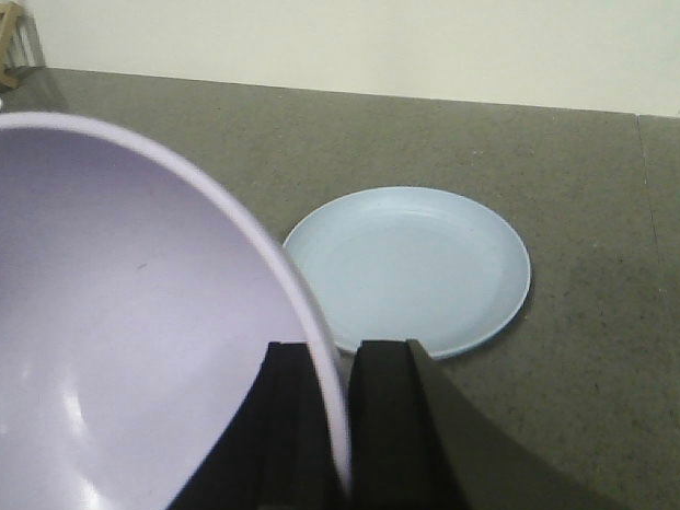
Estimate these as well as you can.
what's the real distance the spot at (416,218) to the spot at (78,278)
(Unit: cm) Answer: The spot at (416,218) and the spot at (78,278) are 42.0 cm apart.
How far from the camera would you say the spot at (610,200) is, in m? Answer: Seen from the camera, the spot at (610,200) lies at a depth of 0.575 m.
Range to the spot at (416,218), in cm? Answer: The spot at (416,218) sits 55.0 cm from the camera.
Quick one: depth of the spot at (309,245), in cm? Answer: The depth of the spot at (309,245) is 52.6 cm.
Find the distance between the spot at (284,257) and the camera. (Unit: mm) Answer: The camera is separated from the spot at (284,257) by 105 mm.
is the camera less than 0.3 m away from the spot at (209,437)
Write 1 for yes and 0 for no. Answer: 1
